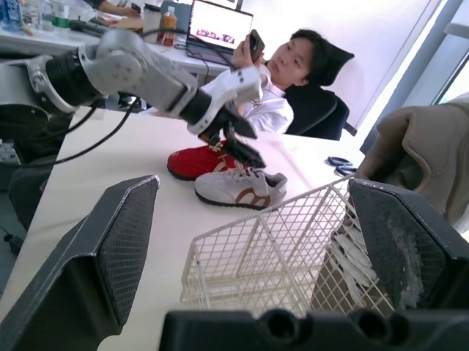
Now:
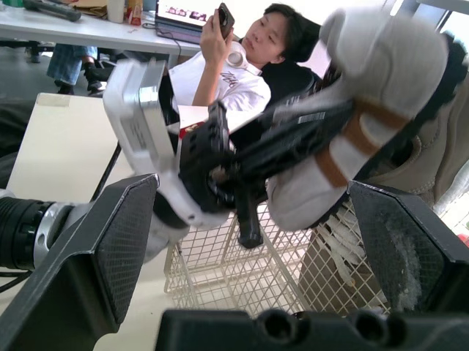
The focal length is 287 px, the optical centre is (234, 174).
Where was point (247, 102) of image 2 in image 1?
[270, 123]
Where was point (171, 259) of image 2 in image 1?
[189, 269]
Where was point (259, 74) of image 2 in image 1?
[283, 95]
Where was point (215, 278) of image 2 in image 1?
[229, 291]
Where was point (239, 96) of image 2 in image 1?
[262, 117]
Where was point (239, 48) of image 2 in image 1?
[265, 70]
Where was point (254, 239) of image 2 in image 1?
moved
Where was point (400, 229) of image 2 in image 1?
on the gripper
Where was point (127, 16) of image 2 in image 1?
[161, 37]
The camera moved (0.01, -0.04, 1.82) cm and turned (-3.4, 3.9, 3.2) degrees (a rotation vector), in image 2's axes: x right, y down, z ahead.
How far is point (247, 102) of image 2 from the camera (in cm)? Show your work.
In image 1: (270, 123)
Lens distortion: small
With the camera's turn undone = (270, 123) rotated by (3.4, -3.9, -3.2) degrees = (247, 104)
Disparity in y = 104 - 102 = 2 px, too small to triangulate
Depth: about 93.0 cm
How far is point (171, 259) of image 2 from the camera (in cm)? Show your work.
In image 1: (189, 269)
Lens distortion: small
With the camera's turn undone = (189, 269) rotated by (3.4, -3.9, -3.2) degrees = (175, 254)
Disparity in y = 254 - 259 = -5 px, too small to triangulate
Depth: about 29.4 cm
